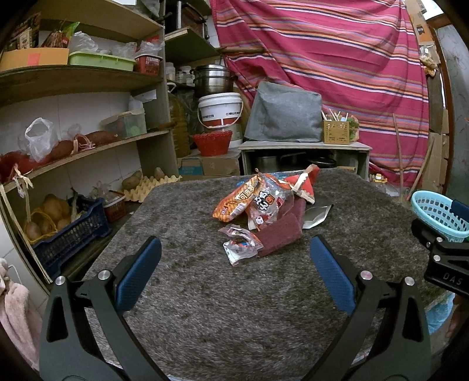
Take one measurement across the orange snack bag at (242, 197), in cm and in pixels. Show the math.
Real size: about 11.9 cm
Opposite edges: (216, 218), (264, 181)
Apparent size = sqrt((264 - 216)^2 + (218 - 181)^2) = 61 px
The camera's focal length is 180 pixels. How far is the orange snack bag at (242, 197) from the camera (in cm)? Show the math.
Depth = focal length * real size / apparent size = 180 * 11.9 / 61 = 35.1 cm
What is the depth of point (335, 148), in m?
0.822
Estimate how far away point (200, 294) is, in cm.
21.1
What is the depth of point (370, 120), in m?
1.033
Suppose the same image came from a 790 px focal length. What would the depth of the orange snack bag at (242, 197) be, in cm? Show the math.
Depth = focal length * real size / apparent size = 790 * 11.9 / 61 = 154.1 cm
